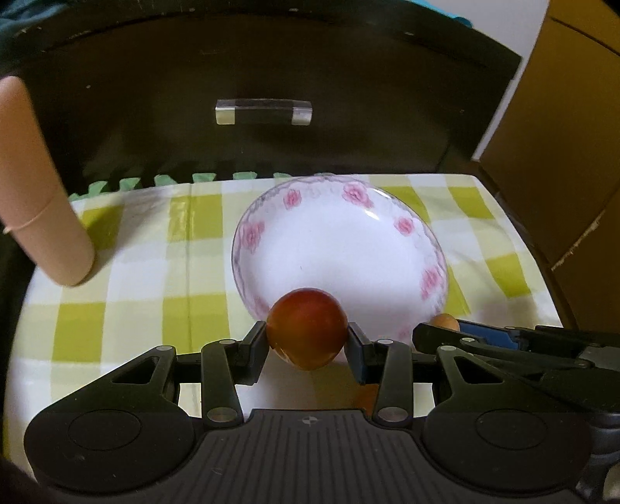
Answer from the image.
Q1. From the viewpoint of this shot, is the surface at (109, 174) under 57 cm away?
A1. yes

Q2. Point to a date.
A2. not in the image

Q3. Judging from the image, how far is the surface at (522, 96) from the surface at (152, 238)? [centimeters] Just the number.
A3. 97.9

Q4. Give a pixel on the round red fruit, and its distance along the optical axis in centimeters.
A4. (307, 328), 13.3 cm

